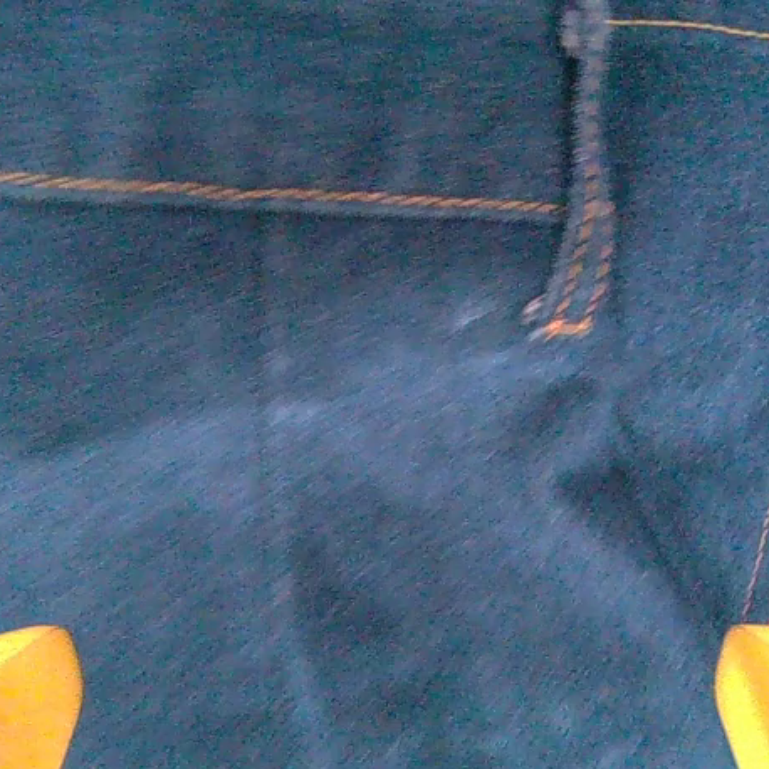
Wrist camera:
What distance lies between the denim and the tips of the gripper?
Approximately 8.5 cm.

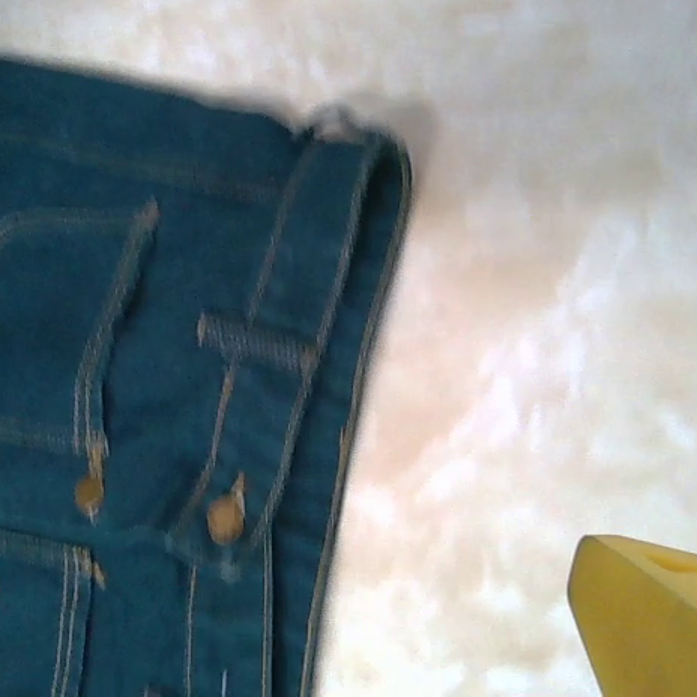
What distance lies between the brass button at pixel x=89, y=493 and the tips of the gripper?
Approximately 22.7 cm.

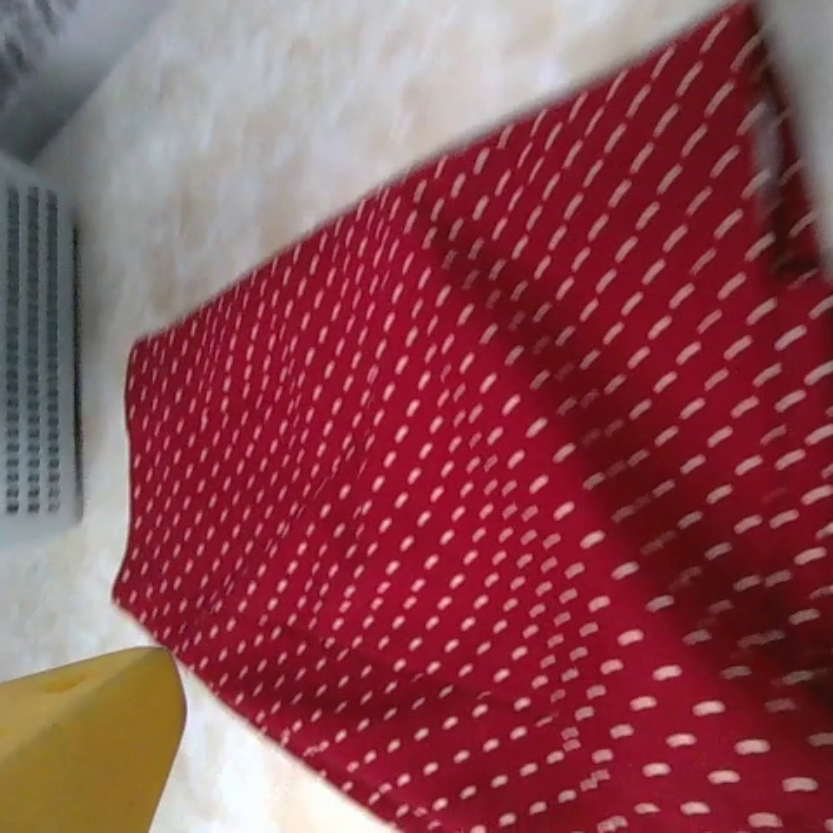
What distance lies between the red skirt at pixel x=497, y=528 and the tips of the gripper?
Approximately 14.4 cm.

